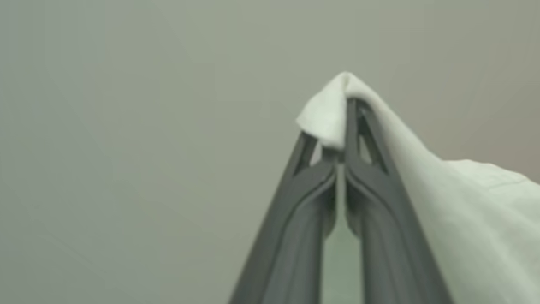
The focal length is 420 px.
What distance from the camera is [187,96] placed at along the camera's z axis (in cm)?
37.0

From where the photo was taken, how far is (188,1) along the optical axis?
1.144 feet

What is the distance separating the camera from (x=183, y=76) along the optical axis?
363 mm

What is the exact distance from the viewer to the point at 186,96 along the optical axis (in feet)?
1.22

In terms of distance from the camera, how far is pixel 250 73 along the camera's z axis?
35.5cm

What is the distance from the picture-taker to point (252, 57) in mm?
352

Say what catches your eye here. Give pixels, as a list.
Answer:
- garment [513,243]
